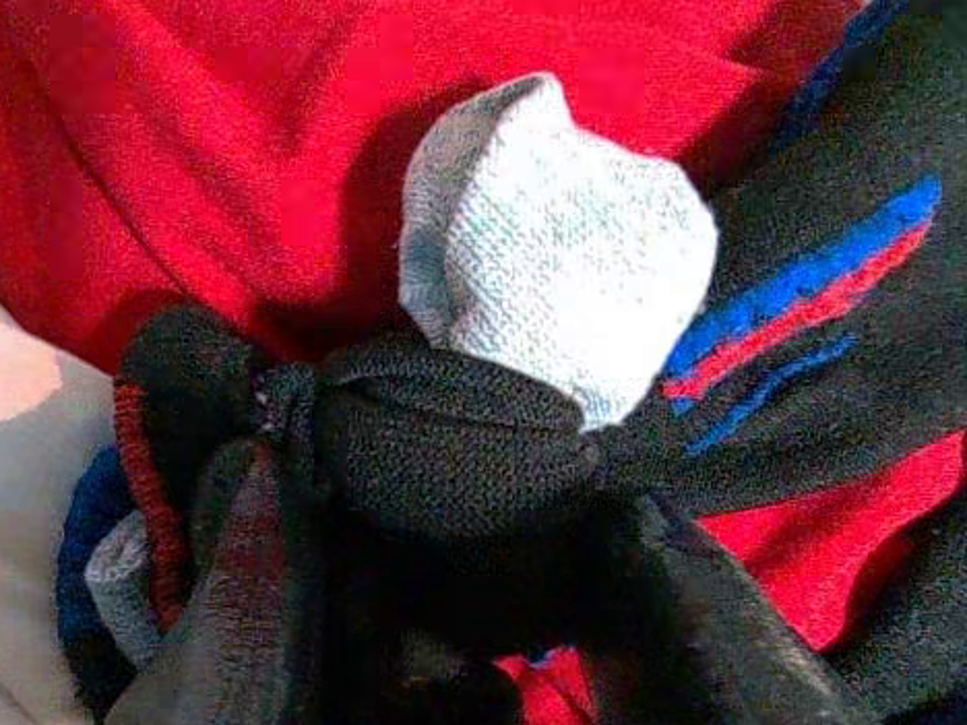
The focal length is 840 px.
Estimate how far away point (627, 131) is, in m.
0.10
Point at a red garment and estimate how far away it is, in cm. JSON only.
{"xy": [125, 147], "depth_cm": 10.4}
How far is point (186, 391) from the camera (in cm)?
10.2
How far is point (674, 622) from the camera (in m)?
0.07
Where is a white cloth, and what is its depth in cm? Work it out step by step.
Location: (556, 250)
Opposite edges: (412, 160), (682, 328)
Apparent size = sqrt((682 - 412)^2 + (328 - 160)^2) = 318 px
Real size: about 3.3 cm
Depth = focal length * real size / apparent size = 840 * 3.3 / 318 = 8.7 cm
